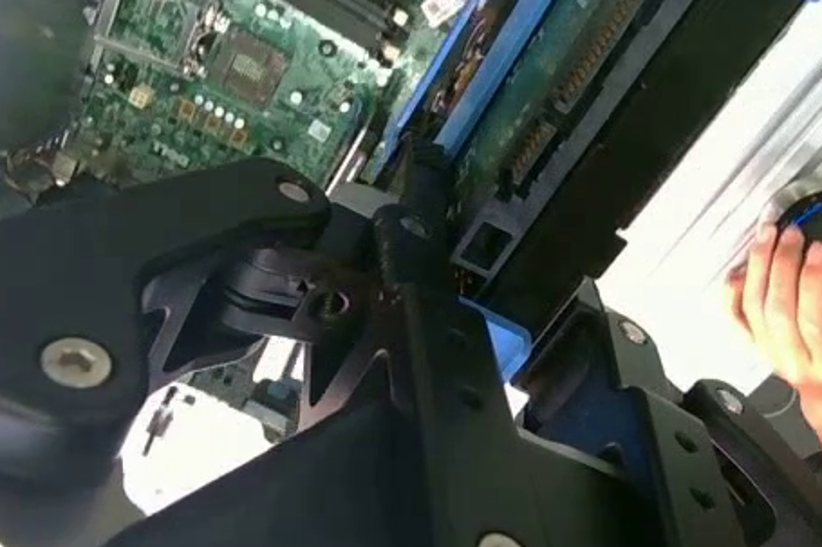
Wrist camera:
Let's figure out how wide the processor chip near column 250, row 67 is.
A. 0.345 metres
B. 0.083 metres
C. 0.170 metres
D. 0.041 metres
D
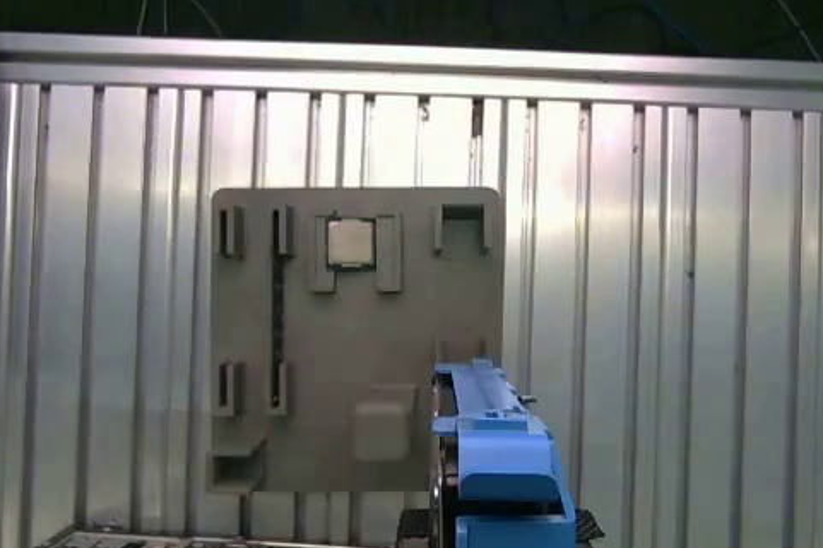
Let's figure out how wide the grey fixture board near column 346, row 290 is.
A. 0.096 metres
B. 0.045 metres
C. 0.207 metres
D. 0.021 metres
C
